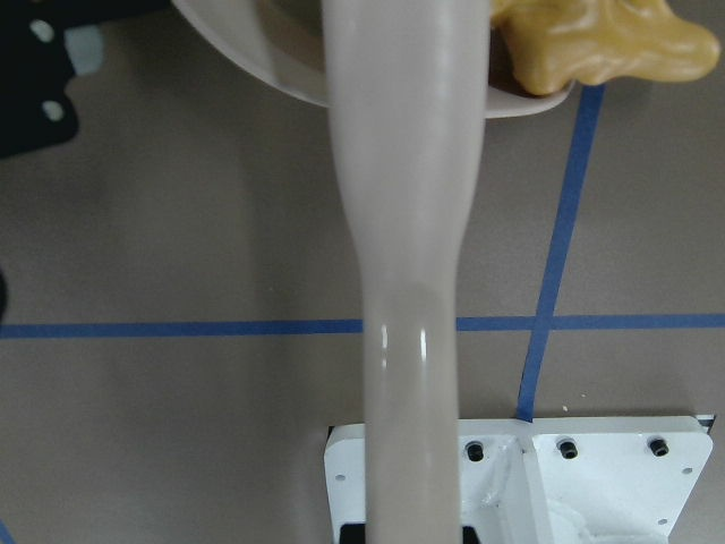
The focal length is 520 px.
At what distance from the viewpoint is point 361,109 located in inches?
4.77

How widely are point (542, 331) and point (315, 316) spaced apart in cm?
13.3

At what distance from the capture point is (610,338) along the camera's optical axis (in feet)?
1.022

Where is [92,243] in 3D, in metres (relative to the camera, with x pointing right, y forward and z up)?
(-0.142, 0.275, 0.014)

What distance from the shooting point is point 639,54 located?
198 millimetres

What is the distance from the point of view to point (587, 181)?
25.9cm

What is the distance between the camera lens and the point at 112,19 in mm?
150

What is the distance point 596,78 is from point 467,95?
10.4cm

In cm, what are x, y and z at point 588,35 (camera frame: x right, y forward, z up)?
(8.1, 18.9, 8.5)

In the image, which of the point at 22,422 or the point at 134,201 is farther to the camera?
the point at 22,422

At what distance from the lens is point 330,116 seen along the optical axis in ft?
0.431

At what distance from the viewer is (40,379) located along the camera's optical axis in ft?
1.067

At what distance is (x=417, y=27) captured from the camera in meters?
0.113

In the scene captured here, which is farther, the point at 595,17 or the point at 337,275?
the point at 337,275

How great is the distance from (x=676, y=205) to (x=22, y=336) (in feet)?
1.209

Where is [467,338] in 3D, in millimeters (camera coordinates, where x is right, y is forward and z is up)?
(61, 311, -40)

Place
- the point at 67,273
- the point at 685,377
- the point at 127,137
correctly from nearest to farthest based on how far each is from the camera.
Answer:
the point at 127,137, the point at 67,273, the point at 685,377

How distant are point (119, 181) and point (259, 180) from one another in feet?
0.225

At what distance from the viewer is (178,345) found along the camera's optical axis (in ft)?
1.023

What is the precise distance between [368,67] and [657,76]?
146mm

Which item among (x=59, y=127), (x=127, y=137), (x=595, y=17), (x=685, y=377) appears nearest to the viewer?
(x=59, y=127)

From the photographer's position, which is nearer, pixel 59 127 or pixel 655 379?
pixel 59 127

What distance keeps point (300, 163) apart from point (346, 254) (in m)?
0.055
